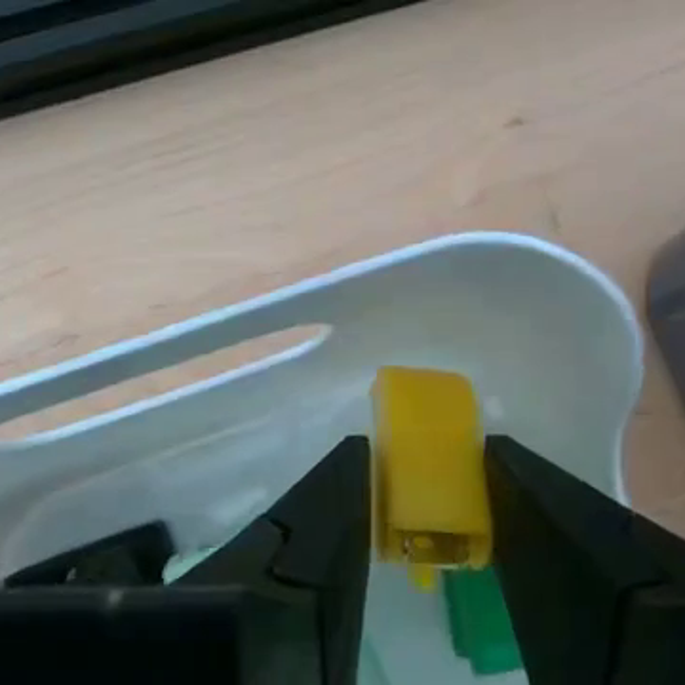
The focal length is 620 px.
[request] how far to the small yellow stapler near <429, 467> from the fingertips
Use centimeters. Answer in a sentence.
[reply] It's 1.0 cm.
